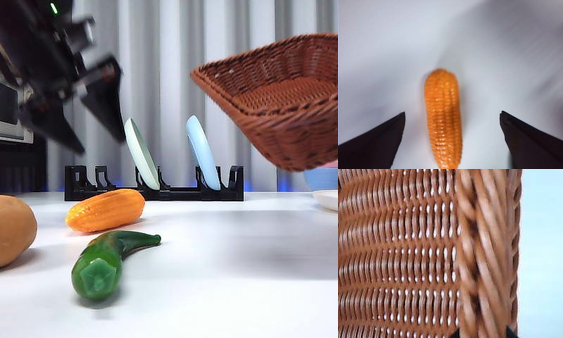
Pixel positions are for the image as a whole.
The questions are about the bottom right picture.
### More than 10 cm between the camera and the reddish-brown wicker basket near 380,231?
Yes.

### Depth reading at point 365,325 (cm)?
23.0 cm.

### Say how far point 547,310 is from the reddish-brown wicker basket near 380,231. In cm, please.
17.8 cm.

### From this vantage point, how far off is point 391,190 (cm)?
22.6 cm.

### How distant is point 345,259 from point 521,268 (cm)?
17.6 cm.

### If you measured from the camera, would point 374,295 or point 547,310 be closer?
Point 374,295.

